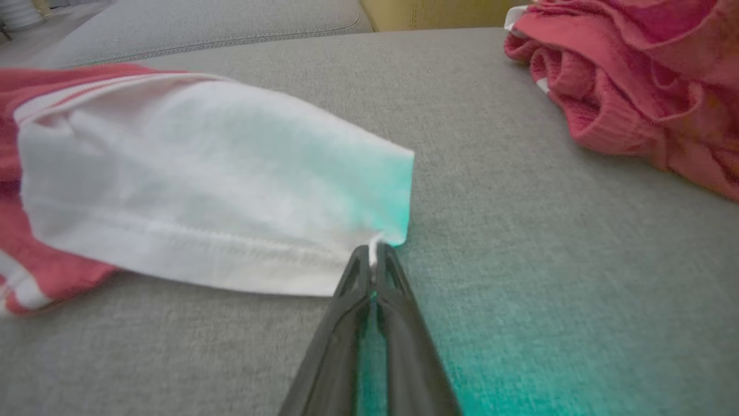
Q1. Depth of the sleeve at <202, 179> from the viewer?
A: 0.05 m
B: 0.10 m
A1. B: 0.10 m

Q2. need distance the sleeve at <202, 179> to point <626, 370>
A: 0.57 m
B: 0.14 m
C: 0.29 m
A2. B: 0.14 m

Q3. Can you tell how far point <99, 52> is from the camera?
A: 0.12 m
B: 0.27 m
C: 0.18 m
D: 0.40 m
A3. D: 0.40 m

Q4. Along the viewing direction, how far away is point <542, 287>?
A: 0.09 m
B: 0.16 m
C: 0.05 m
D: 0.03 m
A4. A: 0.09 m

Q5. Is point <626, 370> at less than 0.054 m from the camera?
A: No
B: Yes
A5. A: No

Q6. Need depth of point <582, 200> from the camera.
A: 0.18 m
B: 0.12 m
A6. B: 0.12 m

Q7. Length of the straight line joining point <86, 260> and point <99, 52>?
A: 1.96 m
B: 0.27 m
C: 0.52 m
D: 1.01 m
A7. C: 0.52 m

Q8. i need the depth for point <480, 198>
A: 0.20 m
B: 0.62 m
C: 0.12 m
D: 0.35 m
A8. C: 0.12 m

